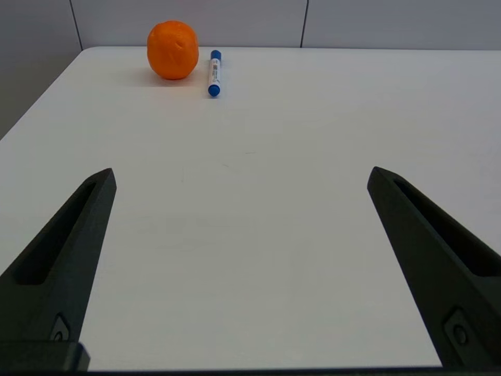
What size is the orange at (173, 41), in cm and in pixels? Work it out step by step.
True span: about 7.7 cm
Edge pixels: (173, 20), (173, 79)
Span in the image = 79 - 20 = 59 px
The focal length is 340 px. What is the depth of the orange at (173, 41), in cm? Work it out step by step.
Distance from the camera = focal length * true span / span in the image = 340 * 7.7 / 59 = 44.4 cm
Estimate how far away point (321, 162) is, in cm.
34.2
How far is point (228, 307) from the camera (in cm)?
21.9
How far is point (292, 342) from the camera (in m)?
0.20
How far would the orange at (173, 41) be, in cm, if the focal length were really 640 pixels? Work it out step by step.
Distance from the camera = focal length * true span / span in the image = 640 * 7.7 / 59 = 83.5 cm
